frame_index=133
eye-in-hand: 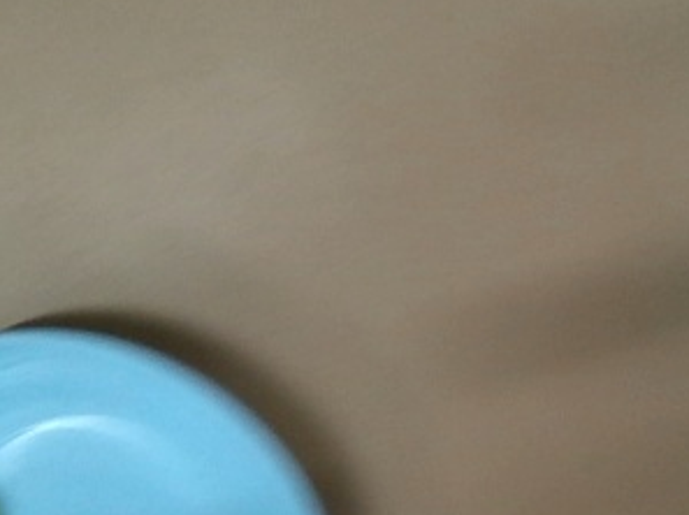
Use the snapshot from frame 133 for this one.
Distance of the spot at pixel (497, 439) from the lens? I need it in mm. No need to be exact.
313 mm.

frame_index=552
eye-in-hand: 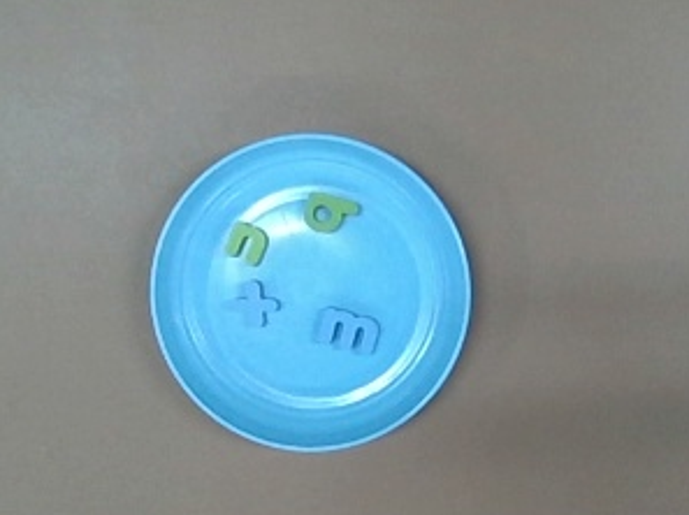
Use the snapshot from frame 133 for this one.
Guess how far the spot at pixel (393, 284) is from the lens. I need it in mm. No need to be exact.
310 mm.

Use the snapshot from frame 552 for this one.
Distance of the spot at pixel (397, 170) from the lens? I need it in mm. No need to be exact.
560 mm.

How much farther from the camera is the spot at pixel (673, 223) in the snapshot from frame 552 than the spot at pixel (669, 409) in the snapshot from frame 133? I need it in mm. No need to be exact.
281 mm.

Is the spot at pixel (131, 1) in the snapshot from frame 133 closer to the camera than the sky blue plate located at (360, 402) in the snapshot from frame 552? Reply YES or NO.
YES.

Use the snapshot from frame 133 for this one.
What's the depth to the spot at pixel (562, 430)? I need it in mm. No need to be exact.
308 mm.

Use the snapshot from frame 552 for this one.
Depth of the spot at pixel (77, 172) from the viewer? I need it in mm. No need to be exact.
590 mm.

